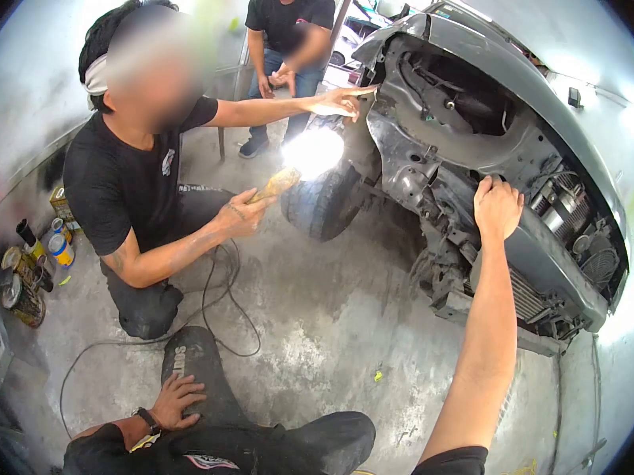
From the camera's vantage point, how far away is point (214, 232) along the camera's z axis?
495 mm

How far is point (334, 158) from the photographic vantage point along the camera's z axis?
0.755m

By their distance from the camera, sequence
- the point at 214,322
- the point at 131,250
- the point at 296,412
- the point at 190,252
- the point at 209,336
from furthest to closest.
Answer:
1. the point at 214,322
2. the point at 296,412
3. the point at 209,336
4. the point at 190,252
5. the point at 131,250

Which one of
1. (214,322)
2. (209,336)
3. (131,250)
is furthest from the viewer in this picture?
(214,322)

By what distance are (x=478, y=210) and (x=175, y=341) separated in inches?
29.15

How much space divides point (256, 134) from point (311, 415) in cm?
162.0

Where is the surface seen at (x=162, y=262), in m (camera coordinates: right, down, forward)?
(-0.334, 0.054, 0.447)

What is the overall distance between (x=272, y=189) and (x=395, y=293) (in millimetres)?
896

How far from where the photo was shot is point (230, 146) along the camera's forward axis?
1.566 metres

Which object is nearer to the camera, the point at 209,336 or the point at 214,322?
the point at 209,336

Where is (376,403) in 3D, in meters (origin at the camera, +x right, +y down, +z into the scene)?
(0.236, 0.639, 0.761)

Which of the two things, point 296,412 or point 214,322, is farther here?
point 214,322

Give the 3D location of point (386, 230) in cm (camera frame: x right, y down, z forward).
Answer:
(41.5, -4.0, 142.2)

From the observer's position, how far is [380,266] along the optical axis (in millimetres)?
1232

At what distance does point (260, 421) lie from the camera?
618mm

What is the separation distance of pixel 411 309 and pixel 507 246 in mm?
724

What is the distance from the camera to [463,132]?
520 millimetres

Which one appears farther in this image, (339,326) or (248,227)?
(339,326)

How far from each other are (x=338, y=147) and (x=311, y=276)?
22.73 inches

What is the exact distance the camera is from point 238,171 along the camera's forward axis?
1356 mm

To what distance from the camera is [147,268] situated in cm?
42.9

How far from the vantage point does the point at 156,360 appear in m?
0.620

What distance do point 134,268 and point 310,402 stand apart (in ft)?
2.305
